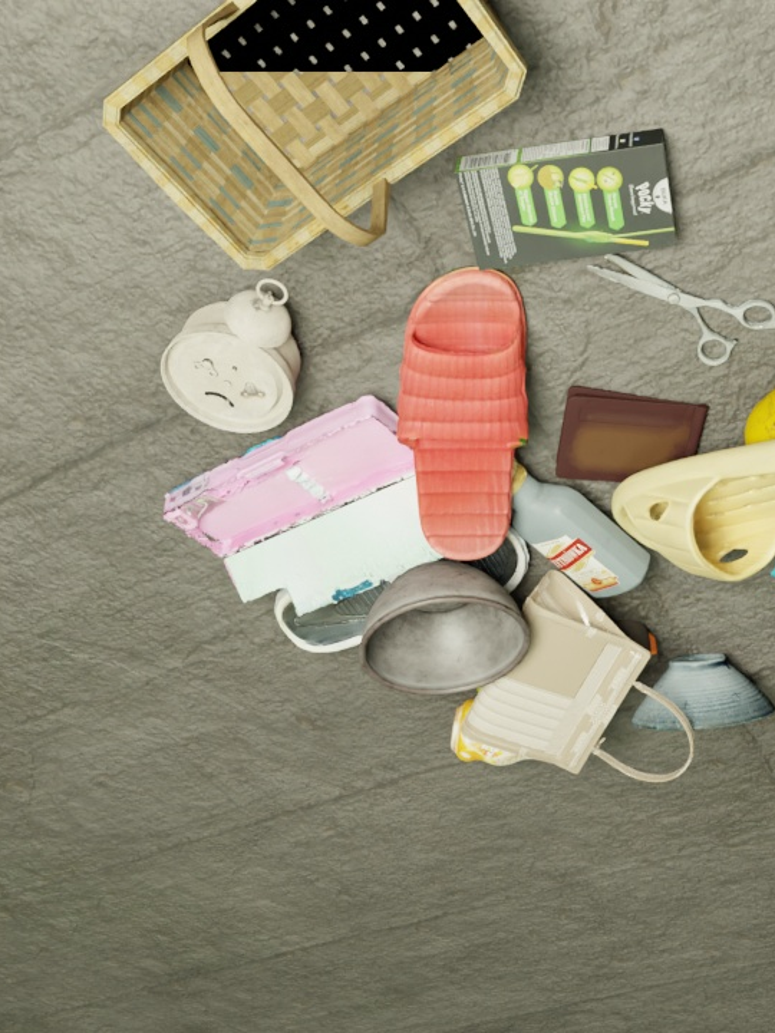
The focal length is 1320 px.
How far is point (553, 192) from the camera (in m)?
0.94
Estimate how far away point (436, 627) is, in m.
1.09
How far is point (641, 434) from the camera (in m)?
1.09
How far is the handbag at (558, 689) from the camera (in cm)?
119.5
